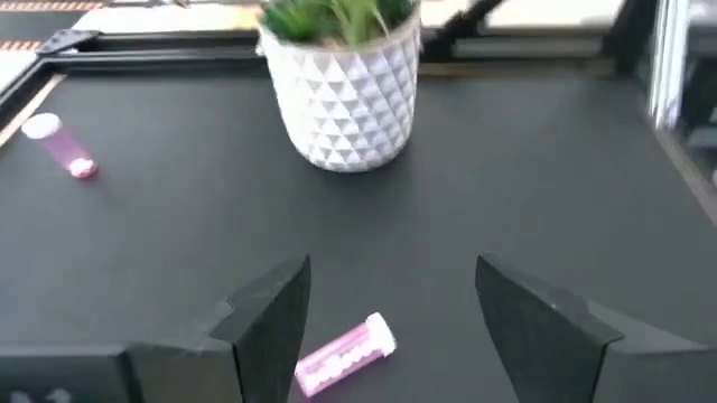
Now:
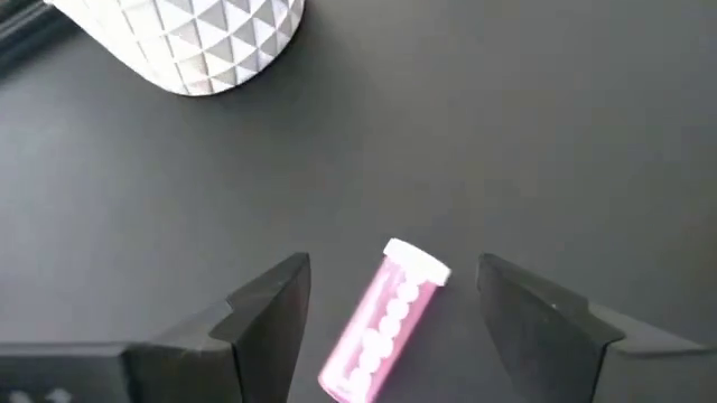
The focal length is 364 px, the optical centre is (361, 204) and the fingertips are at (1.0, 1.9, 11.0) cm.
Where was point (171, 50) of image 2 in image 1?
[321, 125]
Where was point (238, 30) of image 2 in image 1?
[367, 134]
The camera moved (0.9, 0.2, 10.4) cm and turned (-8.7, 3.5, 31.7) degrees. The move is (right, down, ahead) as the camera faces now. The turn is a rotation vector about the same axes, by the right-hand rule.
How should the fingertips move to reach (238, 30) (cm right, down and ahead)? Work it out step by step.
Match in image 1: (367, 134)
Lens distortion: small
With the camera's turn undone = (367, 134) rotated by (8.7, -3.5, -31.7) degrees = (291, 91)
Parallax in y = 91 - 30 = 61 px
Pixels from centre = 91 - 204 = -113 px
Depth = (focal length * move down - pixels from centre * move ahead) / parallax = (364 * 0.2 - (-113) * 10.4) / 61 = (72.8 - (-1175.2)) / 61 = 1248 / 61 = 20.5 cm
Right of the camera = (x - centre x) * depth / focal length = (238 - 361) * 20.5 / 364 = -6.9 cm
Down from the camera = (y - centre y) * depth / focal length = (30 - 204) * 20.5 / 364 = -9.8 cm
From the fingertips = (right, down, depth) - fingertips = (-6.9, -9.8, 20.5) - (1.0, 1.9, 11.0) = (-7.9, -11.7, 9.5) cm
Between the fingers? no
